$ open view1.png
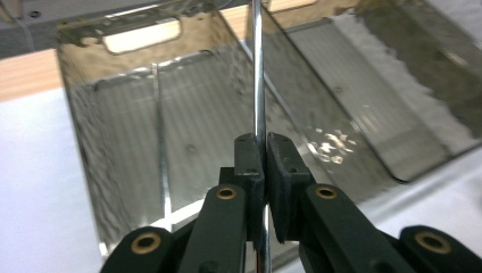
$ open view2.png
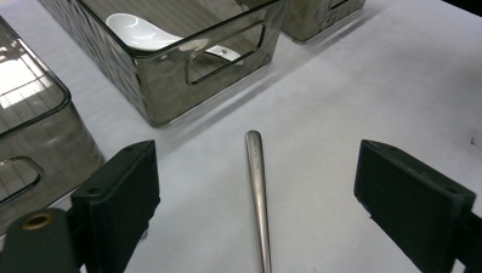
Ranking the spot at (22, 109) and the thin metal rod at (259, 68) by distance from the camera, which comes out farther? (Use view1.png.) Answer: the spot at (22, 109)
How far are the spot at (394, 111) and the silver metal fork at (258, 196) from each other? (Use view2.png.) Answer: approx. 17.4cm
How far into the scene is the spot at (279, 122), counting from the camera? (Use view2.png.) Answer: approx. 24.1cm
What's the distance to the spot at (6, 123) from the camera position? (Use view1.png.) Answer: approx. 25.4cm
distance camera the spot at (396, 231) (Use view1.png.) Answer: approx. 23.6cm
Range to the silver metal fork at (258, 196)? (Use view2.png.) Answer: approx. 19.7cm
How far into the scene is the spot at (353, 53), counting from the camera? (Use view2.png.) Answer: approx. 31.3cm
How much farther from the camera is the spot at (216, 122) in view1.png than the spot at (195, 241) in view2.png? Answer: 9.9cm
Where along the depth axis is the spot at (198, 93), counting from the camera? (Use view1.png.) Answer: approx. 29.2cm
